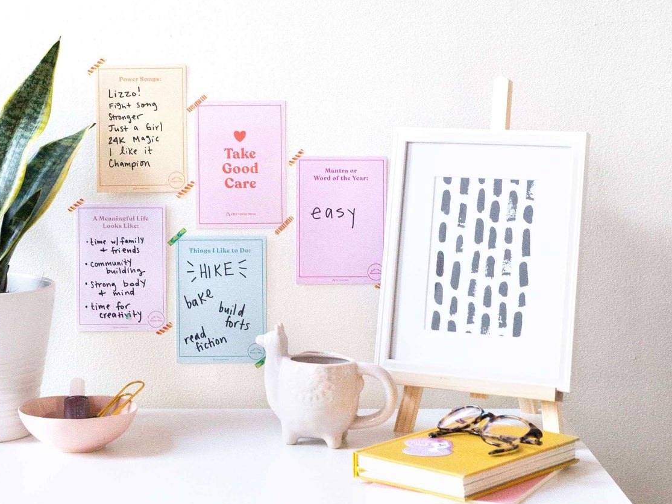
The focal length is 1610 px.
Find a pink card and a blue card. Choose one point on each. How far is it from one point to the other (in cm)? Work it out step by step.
Pink card: at (120, 268), depth ≈ 184.8 cm
Blue card: at (219, 299), depth ≈ 184.7 cm
Offset across the image ≈ 12.0 cm
Depth offset = 184.8 − 184.7 = 0.1 cm
Straight-line distance = √(offset across the image² + depth offset²) = √(12.0² + 0.1²) = 12.0 cm
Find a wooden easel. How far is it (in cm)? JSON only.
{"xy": [457, 384], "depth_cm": 170.6}
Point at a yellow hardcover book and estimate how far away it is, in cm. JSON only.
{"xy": [460, 463], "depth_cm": 153.5}
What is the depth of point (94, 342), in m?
1.855
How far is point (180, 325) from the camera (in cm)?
185.1
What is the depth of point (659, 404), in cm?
184.2
